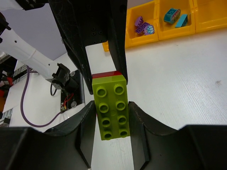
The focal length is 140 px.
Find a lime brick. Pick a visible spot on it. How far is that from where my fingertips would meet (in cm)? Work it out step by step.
Where the fingertips would meet: at (112, 104), depth ≈ 14.9 cm
Lime brick: at (110, 116), depth ≈ 13.8 cm
Ahead = object depth − fingertip depth = 13.8 − 14.9 = -1.1 cm
Right of the fingertips ≈ -0.1 cm
Down from the fingertips ≈ 1.1 cm
Distance = √(ahead² + right² + down²) = √((-1.1)² + (-0.1)² + 1.1²) = 1.6 cm
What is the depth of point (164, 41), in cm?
53.7
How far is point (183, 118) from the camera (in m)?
0.381
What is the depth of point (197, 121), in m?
0.362
